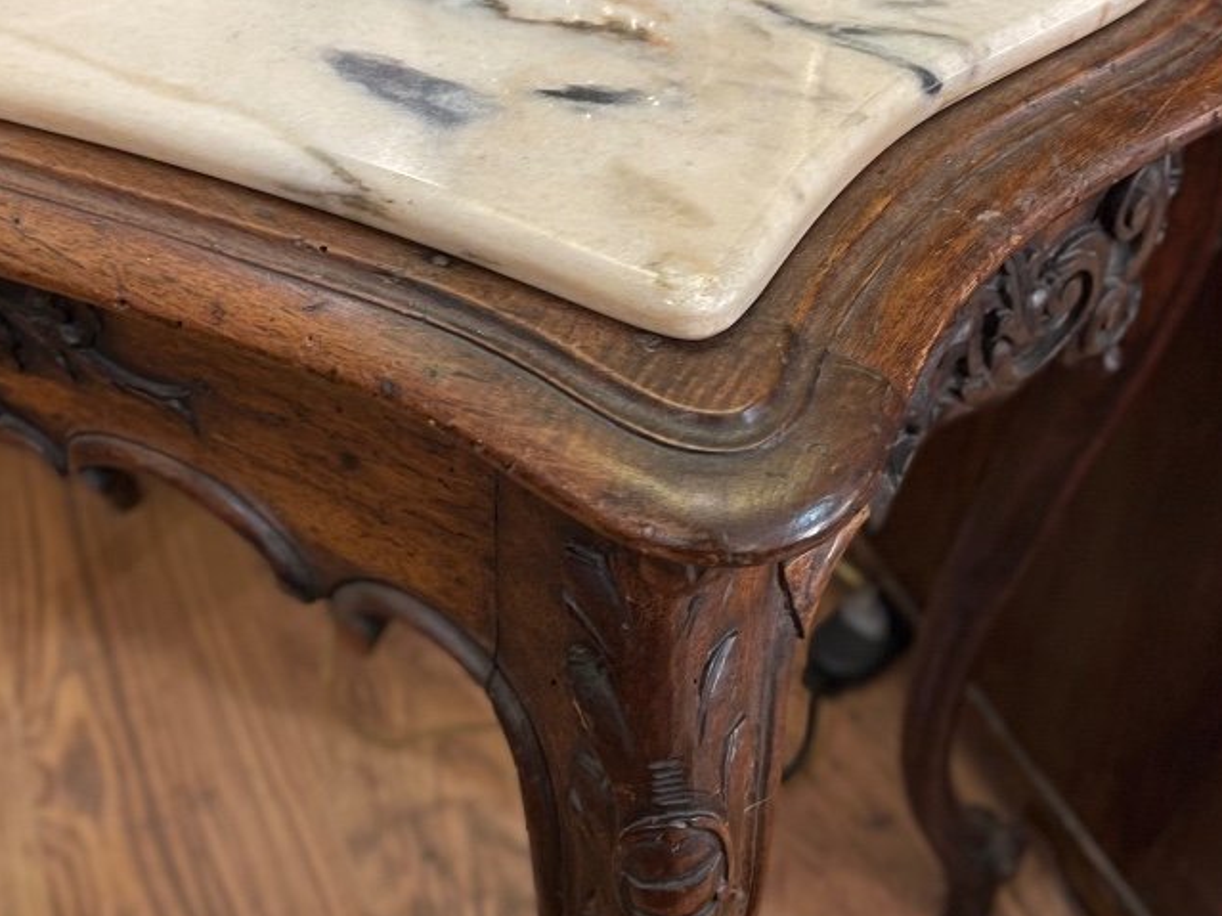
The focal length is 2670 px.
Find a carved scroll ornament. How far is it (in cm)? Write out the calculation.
Position in the image: (1045, 312)
Edge pixels: (874, 505), (1178, 178)
Size in the image = √((1178 - 874)² + (505 - 178)²) = 446 px
Real size ≈ 19.4 cm
Distance from the camera = focal length · real size / size in the image = 2670 · 19.4 / 446 = 116.1 cm
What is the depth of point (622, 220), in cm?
96.9
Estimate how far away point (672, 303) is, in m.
0.945
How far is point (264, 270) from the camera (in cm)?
100.2
